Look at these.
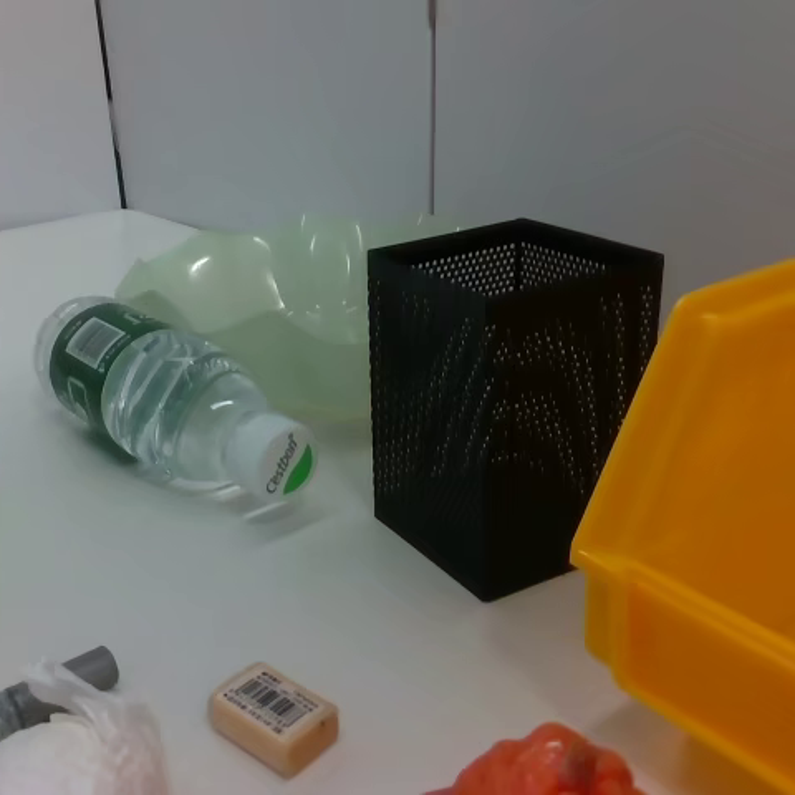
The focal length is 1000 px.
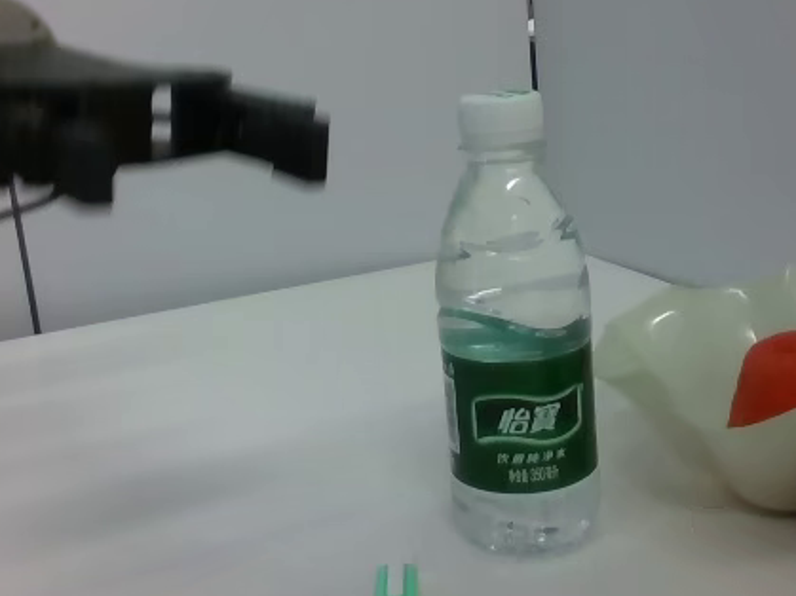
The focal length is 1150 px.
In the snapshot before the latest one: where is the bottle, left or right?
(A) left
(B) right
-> A
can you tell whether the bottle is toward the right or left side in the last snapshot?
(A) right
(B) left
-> A
